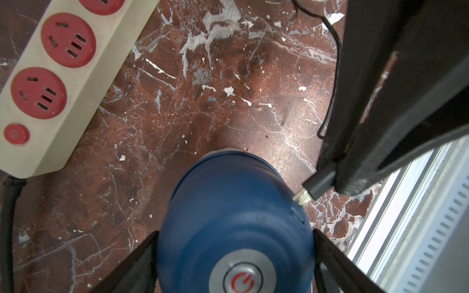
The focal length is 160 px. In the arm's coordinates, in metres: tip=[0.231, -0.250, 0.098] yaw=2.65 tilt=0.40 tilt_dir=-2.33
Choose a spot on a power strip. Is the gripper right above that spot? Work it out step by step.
Power strip: at (39, 139)
Where the gripper would land: (233, 238)
Gap right in the image: about -0.149 m
Gap up in the image: about 0.052 m
Image right, in the arm's axes = (cos(yaw), sin(yaw)) = (cos(2.65), sin(2.65)) = (-0.882, 0.472)
Image up, in the arm's axes = (-sin(yaw), cos(yaw)) = (-0.472, -0.882)
Move = gap right * image right + gap up * image up = -0.149 * (-0.882, 0.472) + 0.052 * (-0.472, -0.882) = (0.107, -0.116) m
Goal = tip + move = (0.231, -0.250) + (0.107, -0.116) = (0.338, -0.366) m
Length of the move = sqrt(0.107^2 + (-0.116)^2) = 0.158 m
Lined up (within 0.02 m)? 0.158 >= 0.02, so no
